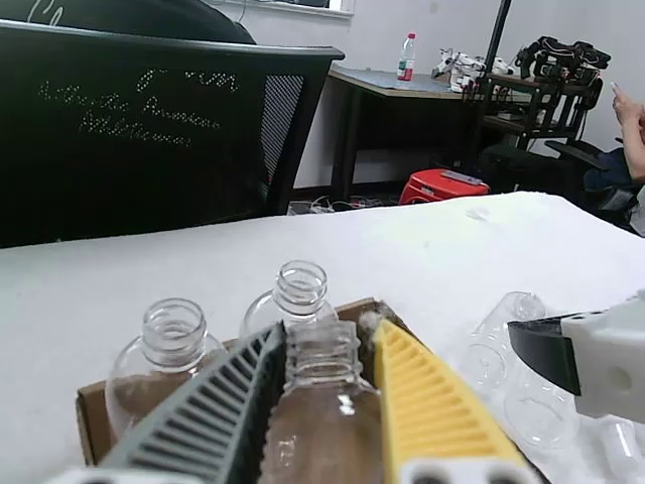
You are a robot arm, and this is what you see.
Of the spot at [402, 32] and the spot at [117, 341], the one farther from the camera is the spot at [402, 32].
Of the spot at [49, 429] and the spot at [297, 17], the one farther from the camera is the spot at [297, 17].
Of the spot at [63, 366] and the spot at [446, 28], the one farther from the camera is the spot at [446, 28].
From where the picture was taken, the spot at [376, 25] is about 2.06 m away.
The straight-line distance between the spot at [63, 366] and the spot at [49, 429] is 0.05 m.
